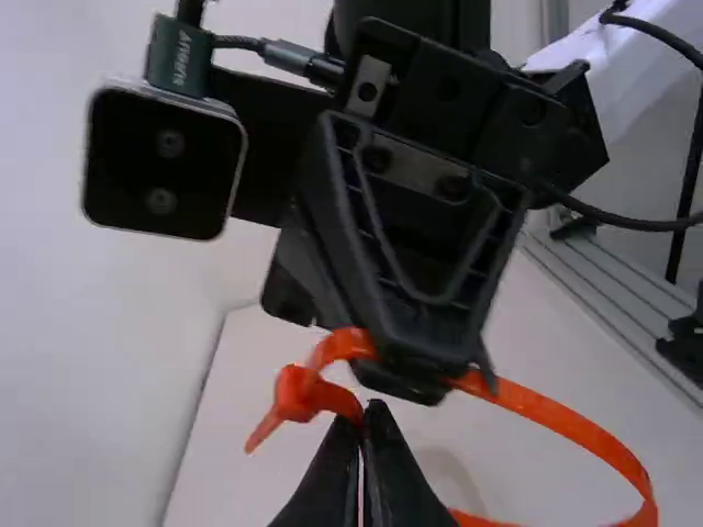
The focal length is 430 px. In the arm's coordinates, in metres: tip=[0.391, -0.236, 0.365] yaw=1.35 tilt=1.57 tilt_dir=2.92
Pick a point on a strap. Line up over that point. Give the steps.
Strap: at (309, 395)
Spot straight below the gripper: (363, 423)
Gap right in the image ≈ -0.005 m
Gap up in the image ≈ -0.009 m (measured parallel to the ground, though from here the point appears above the landing spot)
Image right, in the arm's axes = (cos(yaw), sin(yaw)) = (cos(1.35), sin(1.35)) = (0.219, 0.976)
Image up, in the arm's axes = (-sin(yaw), cos(yaw)) = (-0.976, 0.219)
Move = gap right · image right + gap up · image up = -0.005 · (0.219, 0.976) + (-0.009) · (-0.976, 0.219) = (0.008, -0.007) m
Target = tip + move = (0.391, -0.236) + (0.008, -0.007) = (0.399, -0.243) m
Distance to move = √(0.008² + (-0.007)²) = 0.011 m
Already lined up (within 0.02 m)? 0.011 < 0.02, so yes
